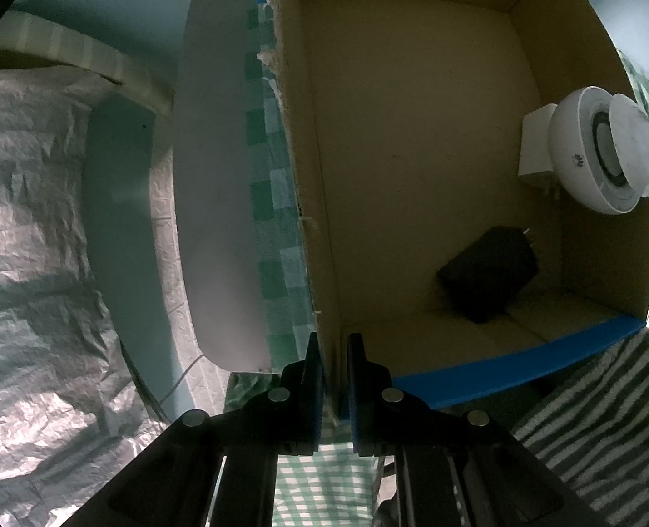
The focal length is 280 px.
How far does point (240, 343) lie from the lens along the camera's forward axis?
0.222m

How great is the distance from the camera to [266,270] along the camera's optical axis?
0.689 feet

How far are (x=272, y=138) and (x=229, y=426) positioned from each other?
0.187m

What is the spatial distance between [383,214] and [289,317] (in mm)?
105

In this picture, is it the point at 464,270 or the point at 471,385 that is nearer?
the point at 471,385

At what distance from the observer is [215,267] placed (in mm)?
211

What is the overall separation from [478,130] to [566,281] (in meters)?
0.155

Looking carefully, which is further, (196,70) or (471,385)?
(196,70)

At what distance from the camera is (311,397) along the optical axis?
0.076m

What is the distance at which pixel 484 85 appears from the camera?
162 millimetres

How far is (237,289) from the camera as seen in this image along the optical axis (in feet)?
0.701

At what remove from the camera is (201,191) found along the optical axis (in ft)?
0.664

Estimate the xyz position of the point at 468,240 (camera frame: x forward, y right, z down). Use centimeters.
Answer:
(18.5, 10.5, -1.7)

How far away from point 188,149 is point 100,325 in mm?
215

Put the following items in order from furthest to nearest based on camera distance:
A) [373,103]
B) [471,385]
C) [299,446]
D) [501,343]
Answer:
[373,103]
[501,343]
[471,385]
[299,446]

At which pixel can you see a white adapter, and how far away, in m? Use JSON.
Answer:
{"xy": [536, 144], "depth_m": 0.152}

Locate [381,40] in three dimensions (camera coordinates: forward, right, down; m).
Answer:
(0.161, 0.042, -0.172)

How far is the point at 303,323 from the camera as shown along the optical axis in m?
0.214

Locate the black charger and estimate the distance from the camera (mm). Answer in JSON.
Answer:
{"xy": [491, 276], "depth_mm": 156}
